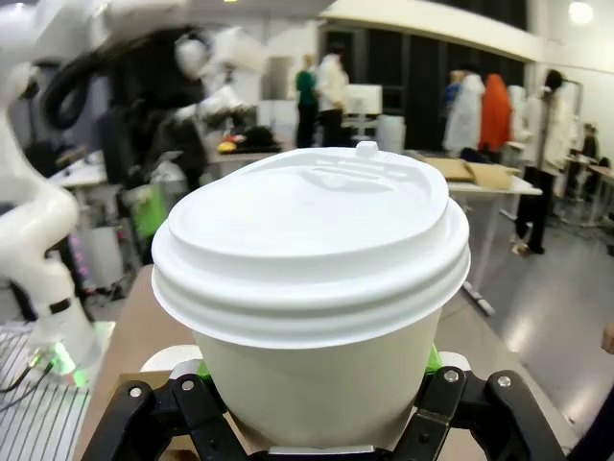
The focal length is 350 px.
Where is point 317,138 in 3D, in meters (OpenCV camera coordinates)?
(0.135, -1.286, 4.453)

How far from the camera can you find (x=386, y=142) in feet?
14.685

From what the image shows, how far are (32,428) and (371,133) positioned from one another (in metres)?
5.194

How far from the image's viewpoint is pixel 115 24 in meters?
0.215

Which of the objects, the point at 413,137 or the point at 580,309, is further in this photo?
the point at 413,137

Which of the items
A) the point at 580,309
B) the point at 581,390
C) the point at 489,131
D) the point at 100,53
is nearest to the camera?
the point at 100,53

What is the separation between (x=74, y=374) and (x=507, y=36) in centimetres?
791.2

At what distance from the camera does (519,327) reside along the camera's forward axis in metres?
1.976

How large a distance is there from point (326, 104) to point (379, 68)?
242.4 centimetres

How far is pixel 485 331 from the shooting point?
1964 mm

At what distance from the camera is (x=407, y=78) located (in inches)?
225.69

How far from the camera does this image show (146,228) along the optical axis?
0.894ft

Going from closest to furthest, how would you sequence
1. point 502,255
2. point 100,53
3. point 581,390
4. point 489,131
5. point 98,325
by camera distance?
point 100,53, point 98,325, point 581,390, point 502,255, point 489,131

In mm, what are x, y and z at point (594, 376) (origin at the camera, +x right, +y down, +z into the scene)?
(1744, 844, 1474)

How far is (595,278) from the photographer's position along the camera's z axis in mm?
2484

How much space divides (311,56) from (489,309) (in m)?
3.943

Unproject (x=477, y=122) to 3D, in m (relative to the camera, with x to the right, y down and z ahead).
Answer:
(1.768, -1.192, 3.208)

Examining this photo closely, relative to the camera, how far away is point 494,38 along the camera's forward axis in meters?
5.435

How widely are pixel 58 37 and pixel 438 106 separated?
674.2 centimetres

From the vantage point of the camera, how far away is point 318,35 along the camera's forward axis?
558.6 cm

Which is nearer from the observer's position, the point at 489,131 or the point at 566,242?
the point at 566,242

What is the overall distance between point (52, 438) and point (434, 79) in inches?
270.38

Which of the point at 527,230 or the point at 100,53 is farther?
the point at 527,230
